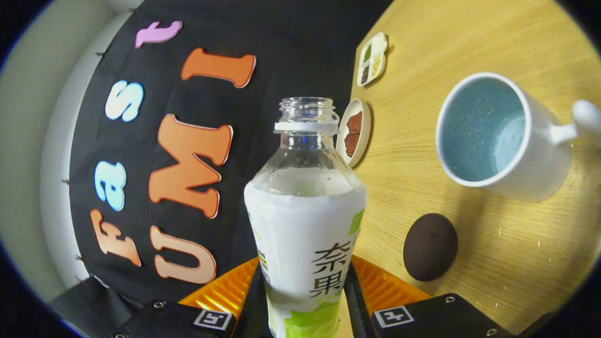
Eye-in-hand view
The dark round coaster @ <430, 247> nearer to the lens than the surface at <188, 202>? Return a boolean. true
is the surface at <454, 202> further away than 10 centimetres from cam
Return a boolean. true
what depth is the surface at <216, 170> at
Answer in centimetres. around 69.9 centimetres
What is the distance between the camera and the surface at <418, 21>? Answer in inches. around 13.0 inches
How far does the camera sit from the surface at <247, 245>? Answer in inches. around 28.1 inches
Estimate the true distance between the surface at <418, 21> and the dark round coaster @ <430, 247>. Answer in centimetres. around 50.7 centimetres
